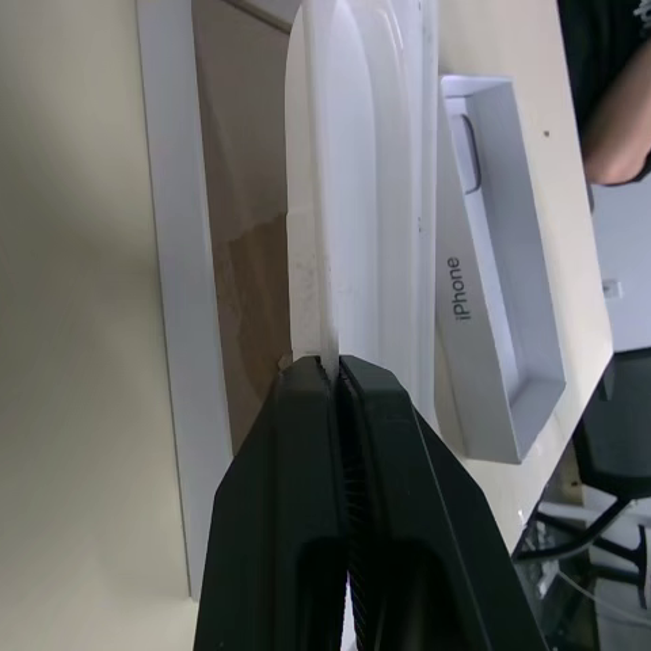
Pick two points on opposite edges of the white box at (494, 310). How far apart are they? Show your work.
True size ~ 19.2 cm
Endpoints: (454, 76), (520, 461)
Apparent size = sqrt((520 - 454)**2 + (461 - 76)**2) = 391 px
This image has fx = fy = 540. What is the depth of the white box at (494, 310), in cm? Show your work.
Distance = focal length * true size / apparent size = 540 * 19.2 / 391 = 26.5 cm
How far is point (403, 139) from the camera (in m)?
0.146
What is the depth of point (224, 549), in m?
0.061
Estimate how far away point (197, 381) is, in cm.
13.1
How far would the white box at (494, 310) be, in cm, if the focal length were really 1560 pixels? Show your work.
Distance = focal length * true size / apparent size = 1560 * 19.2 / 391 = 76.6 cm
